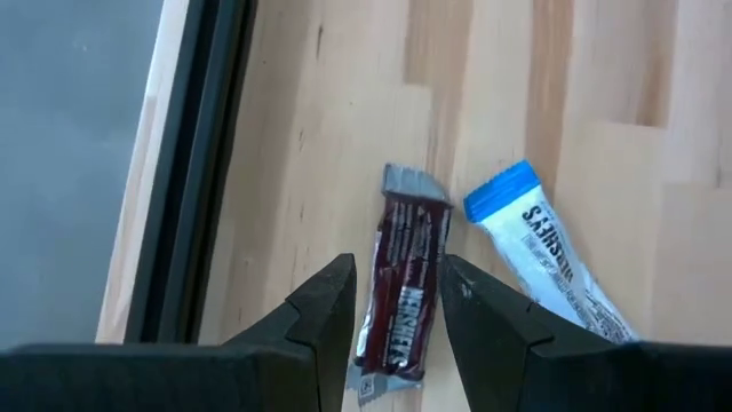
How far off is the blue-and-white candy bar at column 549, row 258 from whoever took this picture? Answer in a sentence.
From the lens, the blue-and-white candy bar at column 549, row 258 is about 13.4 cm away.
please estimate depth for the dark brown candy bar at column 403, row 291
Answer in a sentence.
The camera sees the dark brown candy bar at column 403, row 291 at a depth of 14.1 cm.
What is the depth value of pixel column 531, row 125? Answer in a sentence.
The camera is separated from pixel column 531, row 125 by 15.6 cm.
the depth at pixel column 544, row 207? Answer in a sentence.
Pixel column 544, row 207 has a depth from the camera of 14.1 cm.
